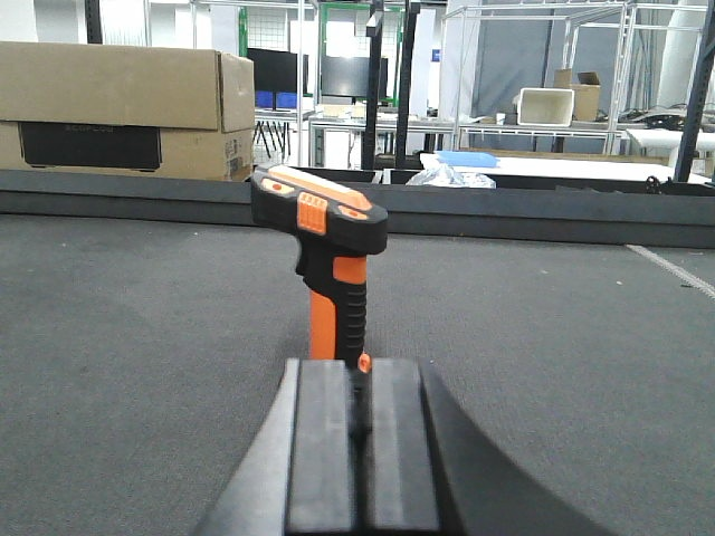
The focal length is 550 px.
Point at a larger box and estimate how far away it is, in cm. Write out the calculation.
Location: (91, 108)
Edge pixels: (122, 173), (129, 47)
Span in pixels = sqrt((129 - 122)**2 + (173 - 47)**2) = 126 px
Physical span ~ 21.8 cm
Distance from the camera = focal length * physical span / span in pixels = 550 * 21.8 / 126 = 95.2 cm
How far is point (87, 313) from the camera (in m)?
0.600
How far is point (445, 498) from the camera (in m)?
0.077
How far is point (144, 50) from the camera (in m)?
0.933
